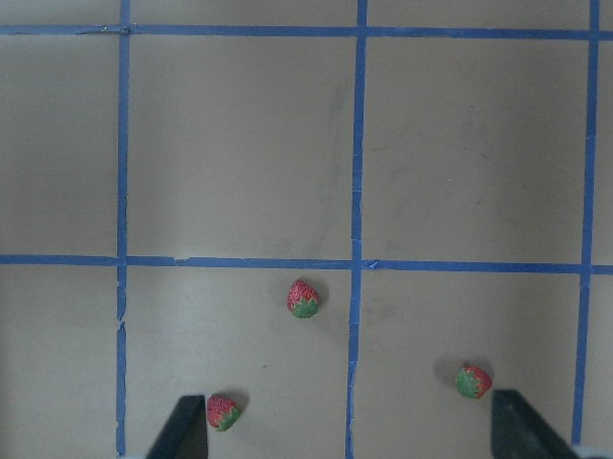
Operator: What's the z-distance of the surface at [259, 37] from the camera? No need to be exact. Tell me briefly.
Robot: Around 47 cm.
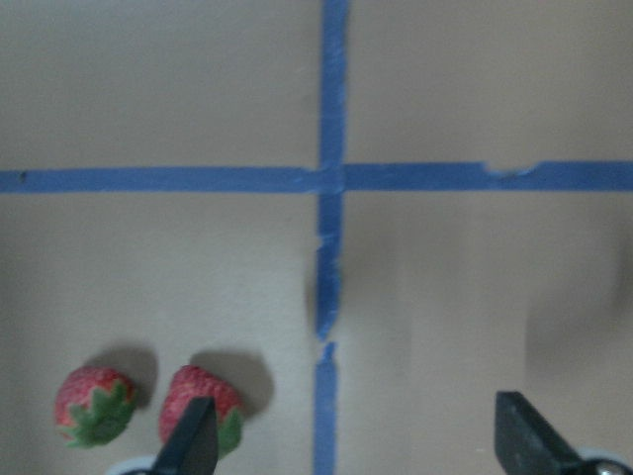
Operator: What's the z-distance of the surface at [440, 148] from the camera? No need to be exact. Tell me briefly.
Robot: Around 16 cm.
